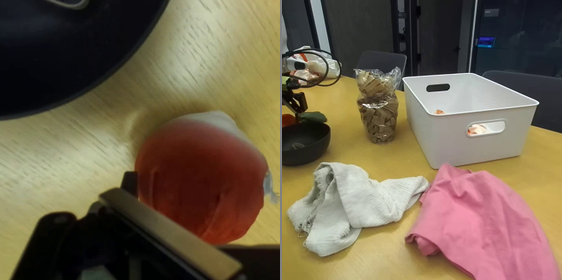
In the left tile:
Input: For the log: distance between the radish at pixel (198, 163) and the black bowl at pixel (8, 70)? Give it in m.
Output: 0.108 metres.
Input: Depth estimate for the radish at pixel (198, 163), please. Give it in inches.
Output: 5.6 inches.
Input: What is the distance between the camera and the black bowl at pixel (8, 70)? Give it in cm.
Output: 15.2 centimetres.
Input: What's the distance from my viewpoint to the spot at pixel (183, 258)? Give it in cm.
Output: 7.8 centimetres.
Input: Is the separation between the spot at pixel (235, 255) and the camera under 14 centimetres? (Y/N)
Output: Y.
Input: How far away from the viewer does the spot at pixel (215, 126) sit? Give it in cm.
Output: 15.7 centimetres.
